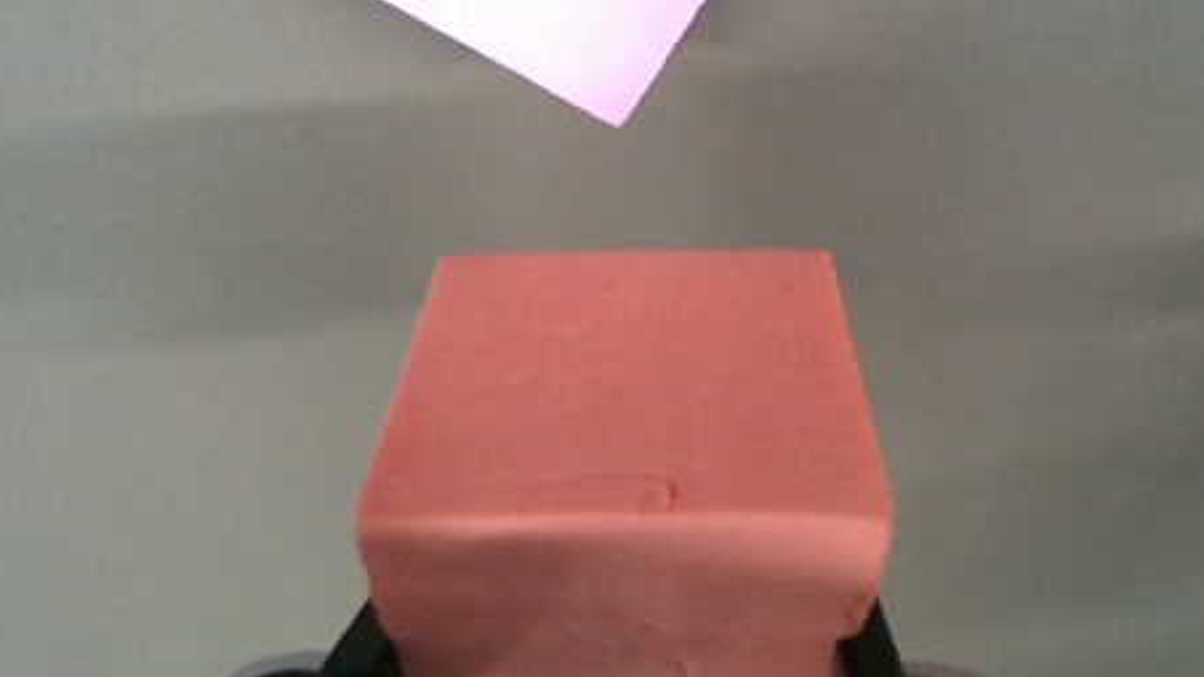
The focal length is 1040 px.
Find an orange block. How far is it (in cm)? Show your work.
Location: (624, 515)
Edge pixels: (358, 538), (888, 532)
Apparent span = √((888 - 358)² + (538 - 532)²) = 530 px
Actual span ≈ 6.2 cm
Depth = focal length · actual span / apparent span = 1040 · 6.2 / 530 = 12.2 cm
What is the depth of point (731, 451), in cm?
12.8
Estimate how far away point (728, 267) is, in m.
0.163
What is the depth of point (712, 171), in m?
0.289
